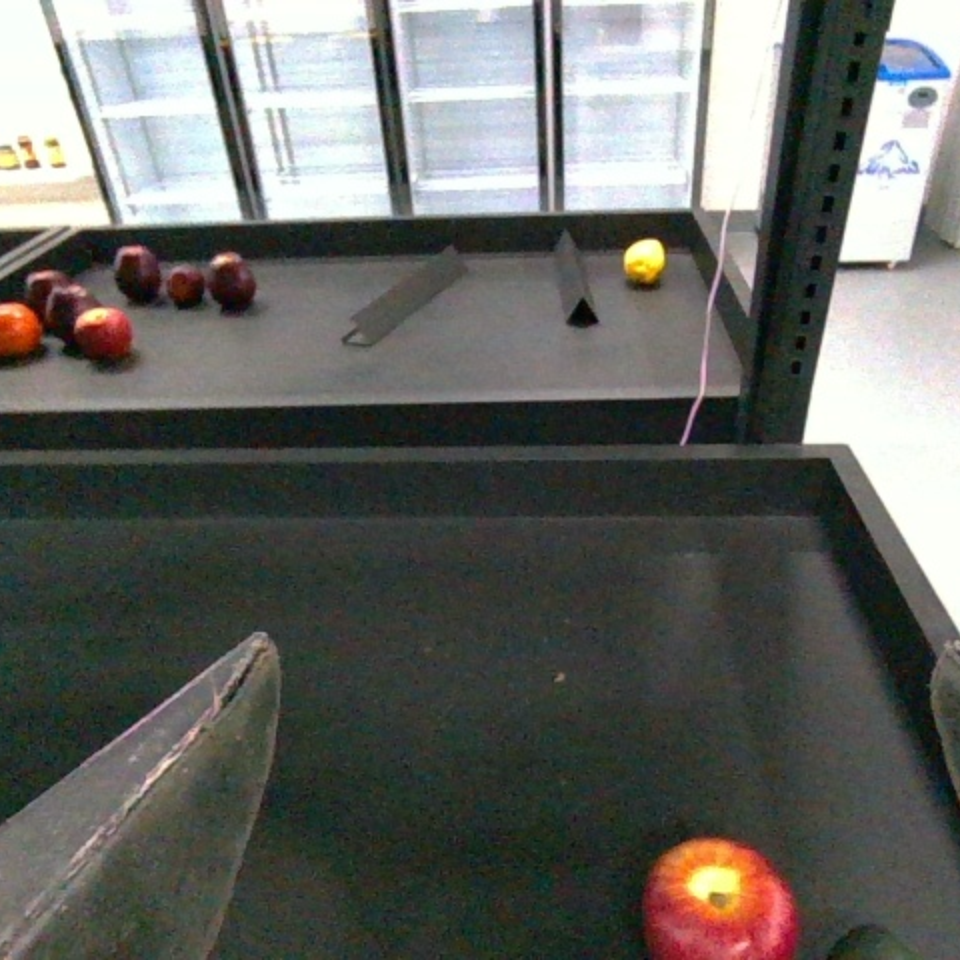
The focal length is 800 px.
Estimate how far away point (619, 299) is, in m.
1.282
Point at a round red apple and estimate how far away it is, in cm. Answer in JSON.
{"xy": [715, 905], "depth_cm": 41.4}
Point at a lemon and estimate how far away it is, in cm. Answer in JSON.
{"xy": [645, 259], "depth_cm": 132.2}
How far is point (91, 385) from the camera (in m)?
1.088
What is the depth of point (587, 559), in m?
0.759
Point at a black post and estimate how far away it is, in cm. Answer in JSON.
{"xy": [835, 39], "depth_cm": 59.2}
